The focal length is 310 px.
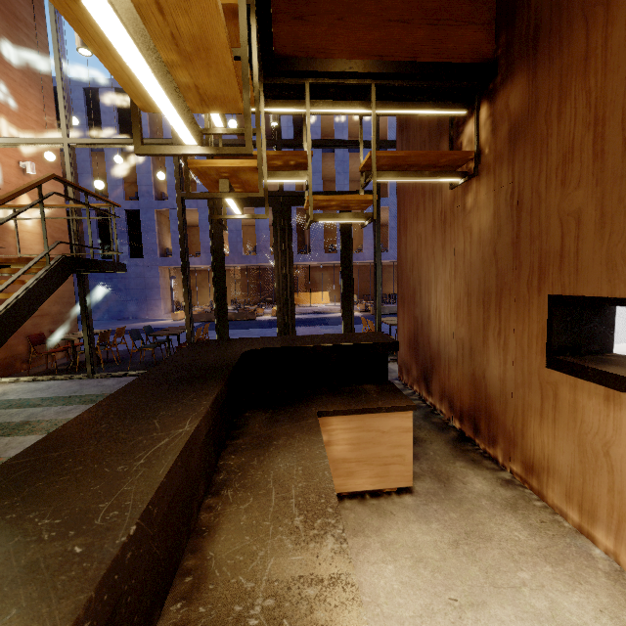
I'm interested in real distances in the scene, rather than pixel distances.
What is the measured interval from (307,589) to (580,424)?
2.18 m

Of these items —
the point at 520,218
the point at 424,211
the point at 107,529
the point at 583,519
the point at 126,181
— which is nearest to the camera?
the point at 107,529

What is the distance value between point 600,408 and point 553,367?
37 centimetres

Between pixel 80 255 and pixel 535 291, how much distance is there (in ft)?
24.1

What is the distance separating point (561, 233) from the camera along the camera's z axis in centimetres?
224

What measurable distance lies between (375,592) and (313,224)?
2287cm

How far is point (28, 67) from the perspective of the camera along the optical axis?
7645mm

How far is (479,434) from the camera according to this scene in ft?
10.9

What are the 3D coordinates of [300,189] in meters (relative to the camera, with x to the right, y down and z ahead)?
(-1.16, -11.70, 29.59)

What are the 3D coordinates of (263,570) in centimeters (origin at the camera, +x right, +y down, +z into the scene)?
(-17, 90, 110)

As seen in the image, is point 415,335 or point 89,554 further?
point 415,335

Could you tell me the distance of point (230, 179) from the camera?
2277 mm

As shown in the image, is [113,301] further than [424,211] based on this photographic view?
Yes

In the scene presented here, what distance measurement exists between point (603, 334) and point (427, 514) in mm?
1886

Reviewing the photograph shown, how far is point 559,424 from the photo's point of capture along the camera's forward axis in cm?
232

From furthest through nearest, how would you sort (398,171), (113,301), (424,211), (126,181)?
(126,181), (113,301), (424,211), (398,171)

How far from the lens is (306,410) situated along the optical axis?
96.8 inches

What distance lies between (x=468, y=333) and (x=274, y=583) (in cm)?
310

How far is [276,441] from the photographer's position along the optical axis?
1987 mm

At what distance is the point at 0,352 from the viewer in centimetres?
658

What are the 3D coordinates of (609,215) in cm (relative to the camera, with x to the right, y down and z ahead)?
(181, -59, 190)

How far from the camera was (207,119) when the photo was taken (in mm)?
2621

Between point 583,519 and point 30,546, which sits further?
point 583,519
